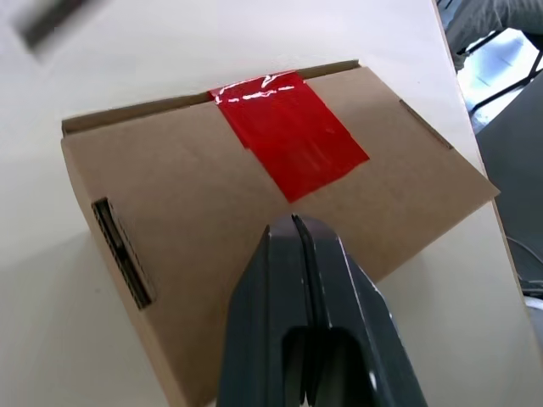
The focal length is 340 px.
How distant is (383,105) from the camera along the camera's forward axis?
0.161 metres

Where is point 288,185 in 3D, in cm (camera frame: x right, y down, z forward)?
(0.6, -0.7, 11.7)

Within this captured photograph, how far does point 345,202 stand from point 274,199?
26mm

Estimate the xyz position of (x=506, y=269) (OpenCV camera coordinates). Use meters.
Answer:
(0.145, 0.040, 0.203)

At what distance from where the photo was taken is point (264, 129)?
0.130 m

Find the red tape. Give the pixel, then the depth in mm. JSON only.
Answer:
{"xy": [289, 131], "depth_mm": 134}

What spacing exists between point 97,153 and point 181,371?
70 mm

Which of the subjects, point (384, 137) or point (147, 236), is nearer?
point (147, 236)

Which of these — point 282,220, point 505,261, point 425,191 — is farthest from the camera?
point 505,261

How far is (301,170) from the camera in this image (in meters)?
0.123

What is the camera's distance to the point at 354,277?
2.59 inches

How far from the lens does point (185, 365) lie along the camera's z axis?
0.251ft

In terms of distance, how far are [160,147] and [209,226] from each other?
0.034 metres

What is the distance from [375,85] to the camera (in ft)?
0.562

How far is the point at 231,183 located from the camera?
0.362 ft

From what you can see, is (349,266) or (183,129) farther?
(183,129)

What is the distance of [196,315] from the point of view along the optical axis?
0.084 meters
